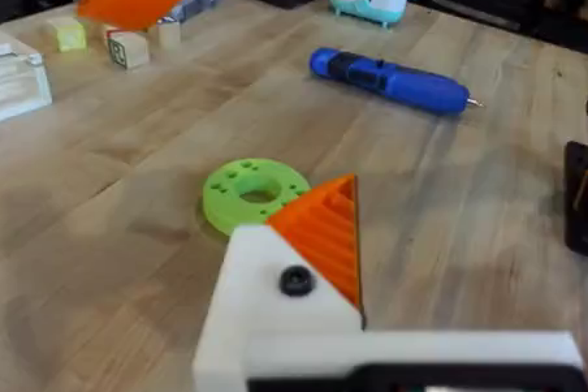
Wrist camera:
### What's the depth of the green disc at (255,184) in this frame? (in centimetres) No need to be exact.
About 41 centimetres.

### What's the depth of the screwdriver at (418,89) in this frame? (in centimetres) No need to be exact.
About 57 centimetres.

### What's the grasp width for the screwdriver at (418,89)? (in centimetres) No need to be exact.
About 4 centimetres.

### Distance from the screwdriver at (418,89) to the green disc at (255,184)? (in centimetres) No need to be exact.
About 25 centimetres.

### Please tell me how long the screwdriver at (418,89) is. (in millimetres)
About 232 millimetres.

